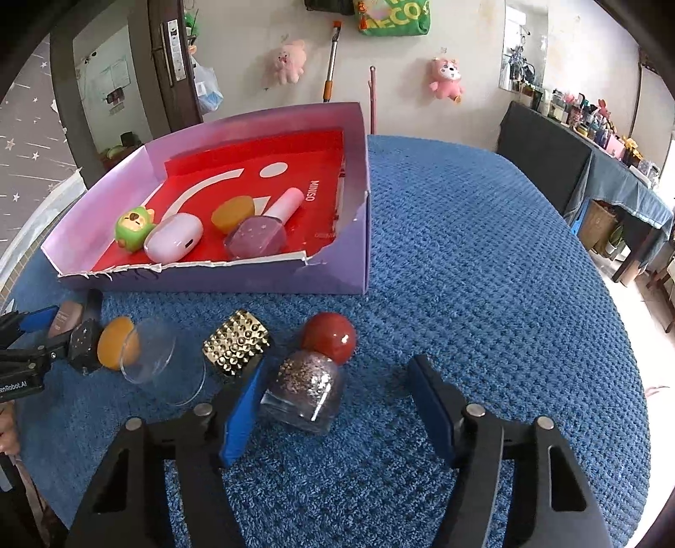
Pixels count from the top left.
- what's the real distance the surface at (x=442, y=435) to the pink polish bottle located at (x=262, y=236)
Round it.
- roughly 0.15 m
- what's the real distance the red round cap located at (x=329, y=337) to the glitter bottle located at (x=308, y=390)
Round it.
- roughly 0.03 m
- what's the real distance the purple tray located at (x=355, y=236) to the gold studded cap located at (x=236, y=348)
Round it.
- roughly 0.08 m
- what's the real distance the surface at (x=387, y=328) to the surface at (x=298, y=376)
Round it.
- roughly 0.06 m
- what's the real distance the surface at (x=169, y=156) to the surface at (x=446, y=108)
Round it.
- roughly 1.33 m
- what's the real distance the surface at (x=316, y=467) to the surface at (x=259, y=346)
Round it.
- roughly 0.06 m
